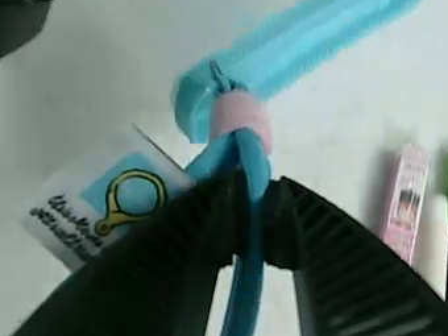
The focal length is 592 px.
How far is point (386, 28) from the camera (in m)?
0.334
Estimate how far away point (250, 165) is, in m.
0.139
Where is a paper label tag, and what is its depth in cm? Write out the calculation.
Pixel: (103, 204)
Edges: (40, 241), (160, 149)
Size in pixels = sqrt((160 - 40)^2 + (241 - 149)^2) = 151 px
Physical size ≈ 3.1 cm
Distance = focal length * physical size / size in pixels = 592 * 3.1 / 151 = 12.2 cm
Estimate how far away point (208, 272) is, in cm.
11.1
